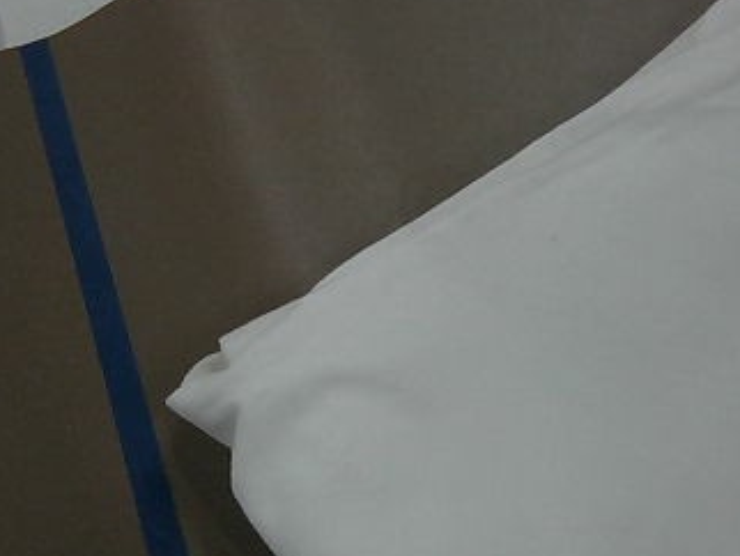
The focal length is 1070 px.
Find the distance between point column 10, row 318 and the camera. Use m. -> 0.312 metres
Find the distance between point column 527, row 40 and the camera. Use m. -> 0.361 metres
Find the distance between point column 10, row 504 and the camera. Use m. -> 0.285 metres
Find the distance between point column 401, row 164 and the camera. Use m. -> 0.338 metres
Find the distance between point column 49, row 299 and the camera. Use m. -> 0.315 metres
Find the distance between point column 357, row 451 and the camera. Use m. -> 0.289 metres
